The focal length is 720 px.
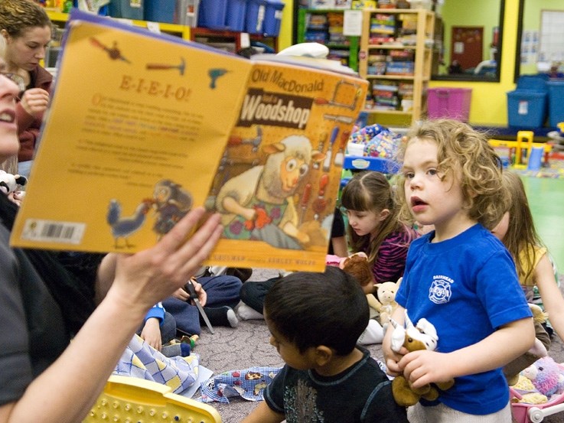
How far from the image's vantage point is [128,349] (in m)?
2.37

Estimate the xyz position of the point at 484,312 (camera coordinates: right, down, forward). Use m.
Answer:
(0.41, 0.20, 1.45)

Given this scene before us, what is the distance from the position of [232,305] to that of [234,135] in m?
2.59

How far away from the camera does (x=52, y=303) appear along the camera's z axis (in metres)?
0.97

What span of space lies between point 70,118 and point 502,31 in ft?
32.2

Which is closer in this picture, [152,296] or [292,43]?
[152,296]

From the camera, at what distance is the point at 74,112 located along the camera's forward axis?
777 millimetres

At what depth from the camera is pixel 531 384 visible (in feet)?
7.77

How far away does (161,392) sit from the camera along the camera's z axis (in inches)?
60.4

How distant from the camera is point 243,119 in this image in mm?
893

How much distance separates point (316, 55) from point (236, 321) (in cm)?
125

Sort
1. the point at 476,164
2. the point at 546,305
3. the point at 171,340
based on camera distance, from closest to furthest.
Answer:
the point at 476,164, the point at 546,305, the point at 171,340

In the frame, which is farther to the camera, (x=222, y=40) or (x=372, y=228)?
(x=222, y=40)

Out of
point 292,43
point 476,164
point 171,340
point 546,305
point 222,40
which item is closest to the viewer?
point 476,164

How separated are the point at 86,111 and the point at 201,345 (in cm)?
233

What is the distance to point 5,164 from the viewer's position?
269cm

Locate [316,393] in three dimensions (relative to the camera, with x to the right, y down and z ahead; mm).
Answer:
(73, 388, 1536)

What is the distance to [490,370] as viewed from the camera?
145 cm

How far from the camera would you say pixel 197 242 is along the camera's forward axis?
2.94 ft

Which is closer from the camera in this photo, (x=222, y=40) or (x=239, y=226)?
(x=239, y=226)

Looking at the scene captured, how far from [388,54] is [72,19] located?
8.30 m

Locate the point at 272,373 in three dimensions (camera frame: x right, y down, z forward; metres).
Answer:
(-0.03, 0.58, 2.56)

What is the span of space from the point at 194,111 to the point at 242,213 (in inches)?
6.2
